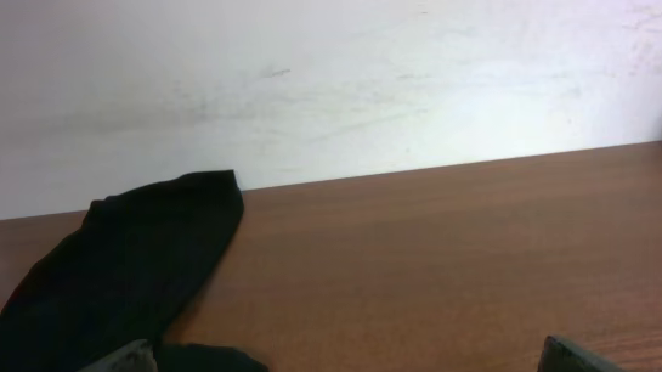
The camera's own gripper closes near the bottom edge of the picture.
**Question:** How far would the fingers have to move in a straight line to touch the black cloth at 102,293 in millimetres?
**Answer:** about 398 millimeters

